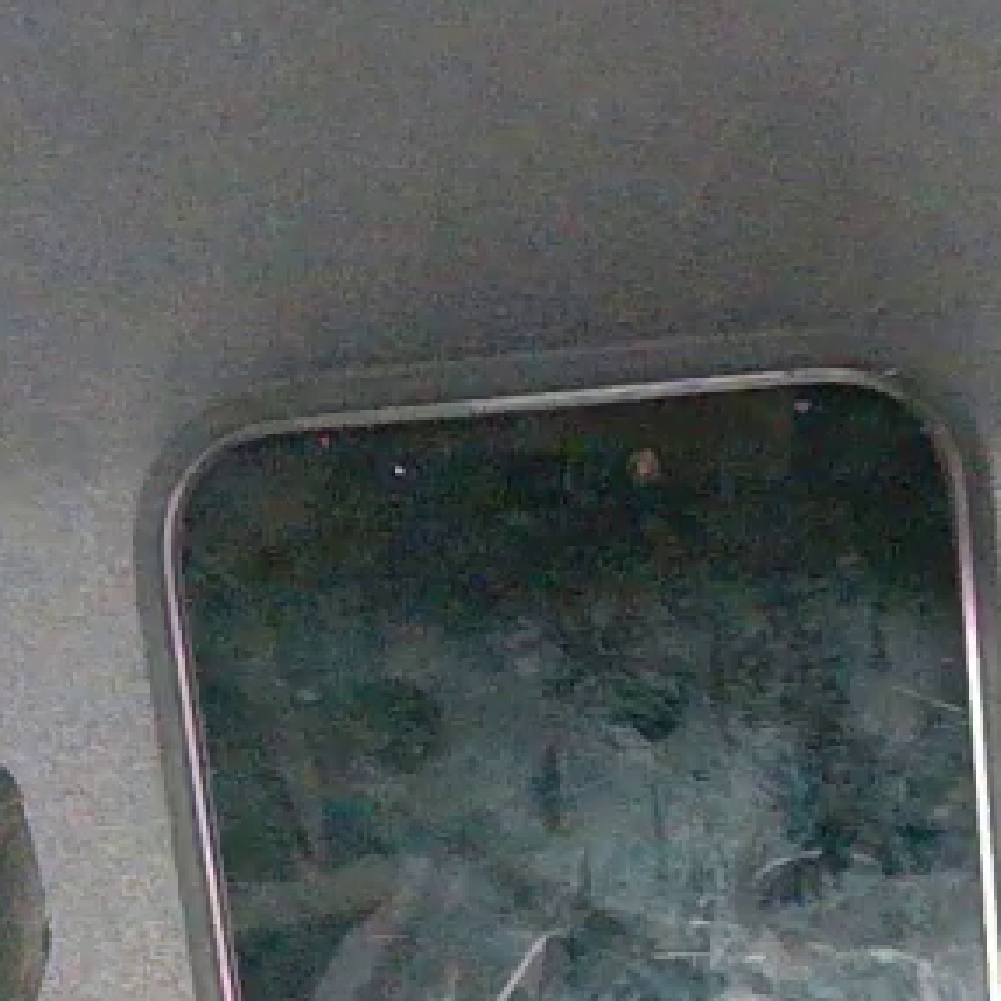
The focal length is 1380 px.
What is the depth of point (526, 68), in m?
0.126
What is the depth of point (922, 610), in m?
0.129
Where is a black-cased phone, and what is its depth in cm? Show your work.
Location: (586, 764)
Endpoints: (200, 846), (985, 787)
Apparent size = sqrt((985 - 200)**2 + (846 - 787)**2) = 787 px
Physical size ~ 7.7 cm
Distance = focal length * physical size / apparent size = 1380 * 7.7 / 787 = 13.5 cm
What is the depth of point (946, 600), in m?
0.130
